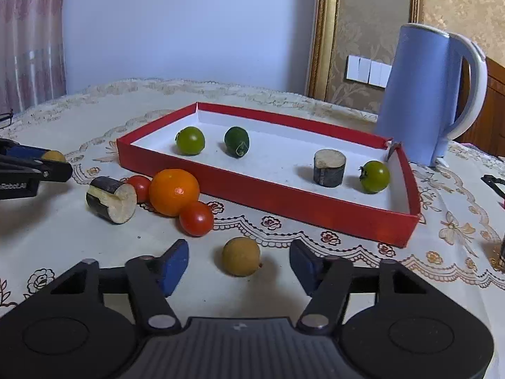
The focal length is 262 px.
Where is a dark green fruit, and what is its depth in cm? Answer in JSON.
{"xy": [236, 140], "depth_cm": 30.7}
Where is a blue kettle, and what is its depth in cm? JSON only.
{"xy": [424, 96], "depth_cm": 31.8}
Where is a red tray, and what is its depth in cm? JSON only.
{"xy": [332, 218], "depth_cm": 20.7}
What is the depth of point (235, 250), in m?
0.164
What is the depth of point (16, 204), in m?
0.202
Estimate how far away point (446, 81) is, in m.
0.291
